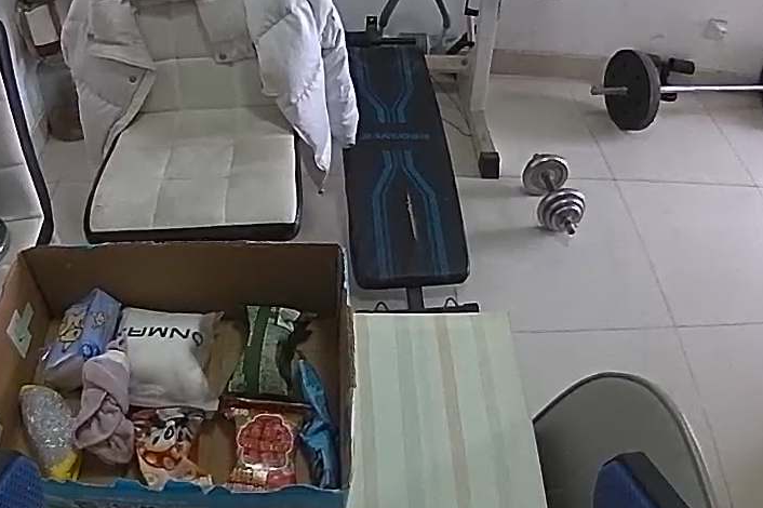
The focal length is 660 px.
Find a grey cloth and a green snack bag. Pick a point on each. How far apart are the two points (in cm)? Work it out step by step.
Grey cloth: at (102, 430), depth ≈ 55.5 cm
Green snack bag: at (257, 377), depth ≈ 60.0 cm
Offset in the image plane ≈ 14.4 cm
Depth offset = 60.0 - 55.5 = 4.5 cm
Straight-line distance = √(offset in the image plane² + depth offset²) = √(14.4² + 4.5²) = 15.1 cm
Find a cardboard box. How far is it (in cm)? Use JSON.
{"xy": [144, 275], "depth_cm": 65.7}
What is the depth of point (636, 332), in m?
1.494
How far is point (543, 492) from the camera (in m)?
0.563
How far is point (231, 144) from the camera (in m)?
1.401
